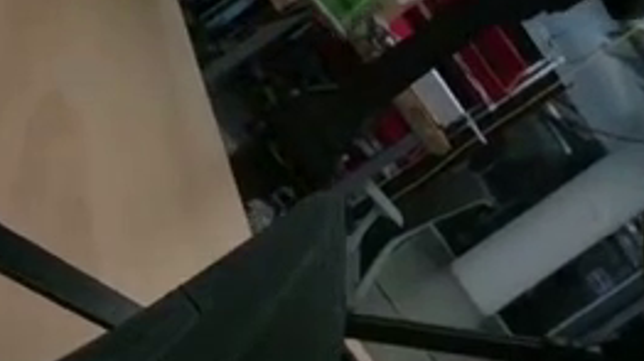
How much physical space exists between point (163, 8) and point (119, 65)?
0.424 ft

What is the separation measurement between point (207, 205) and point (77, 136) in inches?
3.16

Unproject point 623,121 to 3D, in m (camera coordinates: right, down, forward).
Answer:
(1.749, -0.336, 4.436)

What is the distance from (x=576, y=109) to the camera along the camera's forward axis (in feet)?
14.614

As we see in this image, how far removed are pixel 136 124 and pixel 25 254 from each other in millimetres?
193

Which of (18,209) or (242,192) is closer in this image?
(18,209)

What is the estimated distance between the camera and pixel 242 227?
0.380m

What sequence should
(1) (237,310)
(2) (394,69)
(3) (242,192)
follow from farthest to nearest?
(3) (242,192)
(2) (394,69)
(1) (237,310)

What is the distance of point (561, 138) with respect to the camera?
176.92 inches

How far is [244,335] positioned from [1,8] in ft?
0.866

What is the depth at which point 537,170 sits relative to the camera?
454.8 cm

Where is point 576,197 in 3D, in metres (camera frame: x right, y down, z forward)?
(1.495, 0.104, 4.561)

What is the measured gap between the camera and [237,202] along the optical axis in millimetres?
392

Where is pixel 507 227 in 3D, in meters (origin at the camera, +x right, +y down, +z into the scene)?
(1.103, 0.276, 4.670)

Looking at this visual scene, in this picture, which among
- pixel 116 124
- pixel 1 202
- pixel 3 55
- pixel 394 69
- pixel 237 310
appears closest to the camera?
pixel 237 310

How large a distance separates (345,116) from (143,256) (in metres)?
0.472

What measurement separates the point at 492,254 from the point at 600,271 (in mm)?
665

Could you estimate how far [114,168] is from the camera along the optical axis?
0.299 meters

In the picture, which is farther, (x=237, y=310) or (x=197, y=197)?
(x=197, y=197)

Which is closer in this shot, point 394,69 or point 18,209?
point 18,209

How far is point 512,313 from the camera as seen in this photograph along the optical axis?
4832 mm

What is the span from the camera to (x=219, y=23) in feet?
11.404

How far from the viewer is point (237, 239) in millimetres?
361
